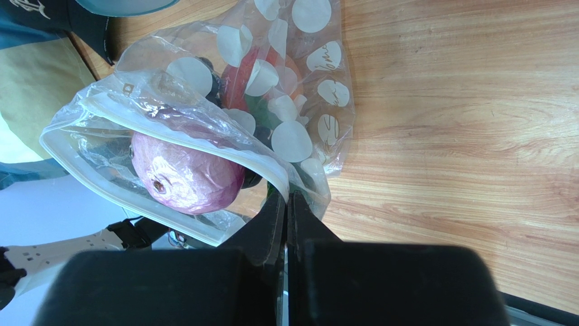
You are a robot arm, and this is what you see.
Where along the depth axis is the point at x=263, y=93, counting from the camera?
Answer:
0.159 metres
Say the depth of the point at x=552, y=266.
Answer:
0.233 metres
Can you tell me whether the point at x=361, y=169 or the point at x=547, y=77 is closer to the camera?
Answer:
The point at x=547, y=77
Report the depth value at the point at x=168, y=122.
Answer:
0.126 metres
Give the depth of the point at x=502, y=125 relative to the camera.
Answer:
0.206 metres
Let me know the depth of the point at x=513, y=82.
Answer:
0.190 metres
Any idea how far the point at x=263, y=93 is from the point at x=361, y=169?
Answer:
0.171 metres
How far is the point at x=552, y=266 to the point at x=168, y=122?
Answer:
0.304 metres
